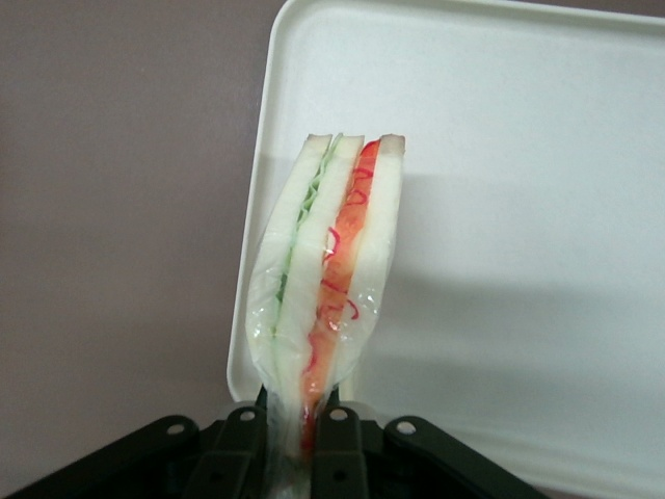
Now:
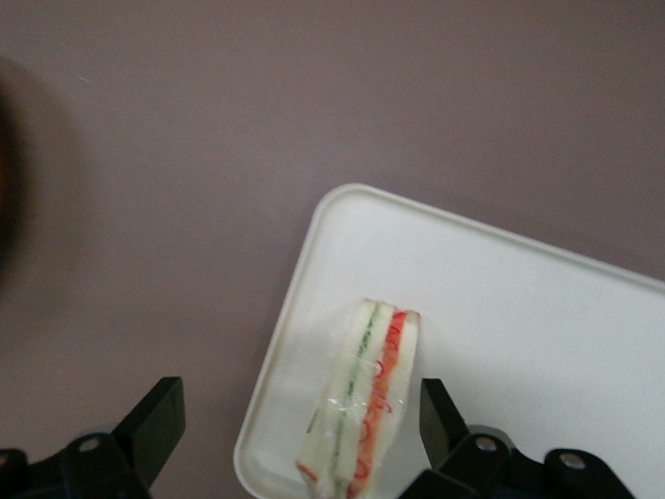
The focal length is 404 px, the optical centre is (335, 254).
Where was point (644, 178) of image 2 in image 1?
out of view
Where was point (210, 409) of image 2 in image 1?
[193, 330]
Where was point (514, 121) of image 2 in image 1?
out of view
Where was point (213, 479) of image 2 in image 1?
[215, 411]
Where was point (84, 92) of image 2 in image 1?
out of view
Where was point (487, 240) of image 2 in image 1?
[519, 39]
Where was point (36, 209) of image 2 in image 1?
out of view
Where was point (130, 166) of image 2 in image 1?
[19, 35]
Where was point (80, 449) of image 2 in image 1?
on the gripper
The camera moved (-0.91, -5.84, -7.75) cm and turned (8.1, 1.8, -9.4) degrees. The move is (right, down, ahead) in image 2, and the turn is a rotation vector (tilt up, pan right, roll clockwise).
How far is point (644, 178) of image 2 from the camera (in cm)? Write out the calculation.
In image 1: out of view, so can't triangulate
Depth by eye ≈ 30.9 cm
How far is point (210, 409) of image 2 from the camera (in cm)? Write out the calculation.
In image 1: (193, 330)
Lens distortion: small
Without the rotation = (193, 330) rotated by (-8.1, -1.8, 9.4) degrees = (158, 365)
Shift in x = 158 − 210 = -52 px
Pixels from centre = 158 − 335 = -177 px
Depth = (focal length × move right − pixels from centre × move ahead) ÷ shift = (404 × (-0.91) − (-177) × (-7.75)) ÷ (-52) = (-367.64 − 1371.75) ÷ (-52) = -1739.39 ÷ (-52) = 33.4 cm
